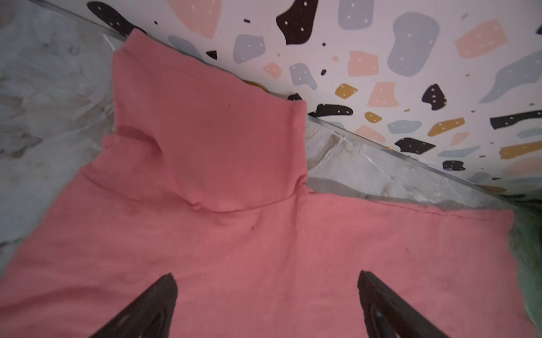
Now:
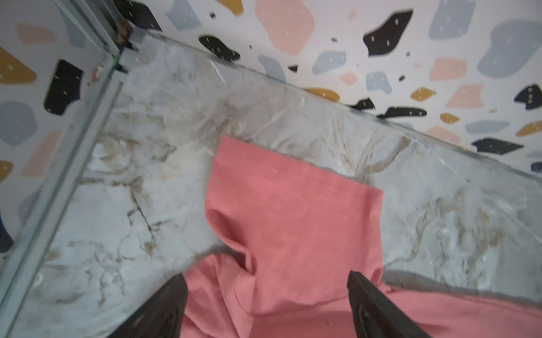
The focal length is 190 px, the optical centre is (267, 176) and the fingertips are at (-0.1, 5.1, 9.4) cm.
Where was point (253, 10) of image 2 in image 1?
out of view
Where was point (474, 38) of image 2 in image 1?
[379, 30]
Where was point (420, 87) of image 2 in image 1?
[342, 83]
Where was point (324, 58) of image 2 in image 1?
[242, 43]
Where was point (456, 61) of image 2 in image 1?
[368, 55]
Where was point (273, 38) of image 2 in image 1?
[179, 13]
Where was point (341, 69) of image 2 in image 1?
[263, 58]
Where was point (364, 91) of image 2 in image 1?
[290, 86]
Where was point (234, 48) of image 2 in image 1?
[136, 23]
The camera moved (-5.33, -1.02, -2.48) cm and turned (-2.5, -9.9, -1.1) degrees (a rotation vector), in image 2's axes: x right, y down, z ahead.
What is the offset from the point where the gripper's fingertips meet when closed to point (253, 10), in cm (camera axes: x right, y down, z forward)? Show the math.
In image 1: out of view, so can't triangulate
Depth ≈ 18.0 cm
Right of the camera ≈ -1.3 cm
Down from the camera ≈ -14.8 cm
From the fingertips = (right, down, depth) − fingertips = (-1.3, -14.8, 18.0) − (-0.1, 5.1, 9.4) = (-1.2, -19.9, 8.6) cm
Between the fingers? no
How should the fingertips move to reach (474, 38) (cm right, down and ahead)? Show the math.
In image 1: (379, 30)
Lens distortion: small
Corrected for the turn = (379, 30) rotated by (2.5, 9.9, 1.1) degrees = (438, -2)
Disparity in y = -2 − 38 = -40 px
Pixels from centre = -2 − 176 = -178 px
Depth = (focal length × move down − pixels from centre × move ahead) / disparity = (190 × (-1.02) − (-178) × (-2.48)) / (-40) = (-193.8 − 441.44) / (-40) = -635.24 / (-40) = 15.9 cm
Right of the camera ≈ 17.3 cm
Down from the camera ≈ -10.9 cm
From the fingertips = (right, down, depth) − fingertips = (17.3, -10.9, 15.9) − (-0.1, 5.1, 9.4) = (17.4, -16.0, 6.5) cm
Between the fingers? no
